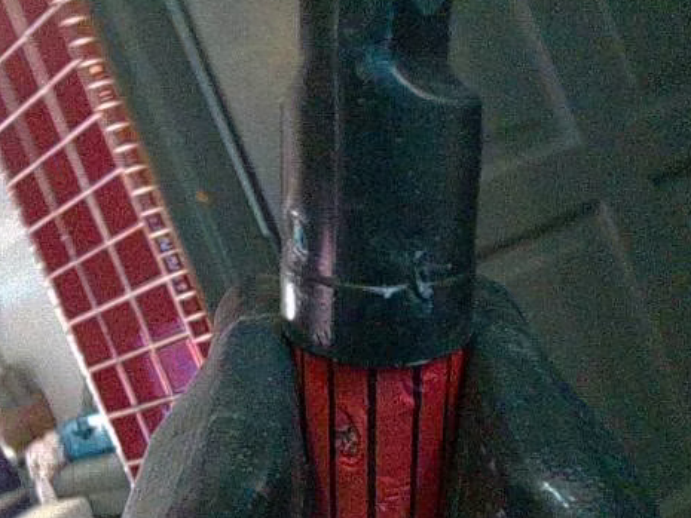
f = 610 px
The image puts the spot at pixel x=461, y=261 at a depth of 68 mm.
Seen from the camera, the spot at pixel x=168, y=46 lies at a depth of 615 mm.
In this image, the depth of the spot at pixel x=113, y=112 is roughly 580 mm.
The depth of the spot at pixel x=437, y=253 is 65 mm.
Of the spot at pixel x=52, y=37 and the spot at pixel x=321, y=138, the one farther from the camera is the spot at pixel x=52, y=37.
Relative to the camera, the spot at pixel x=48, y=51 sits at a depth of 604 mm.
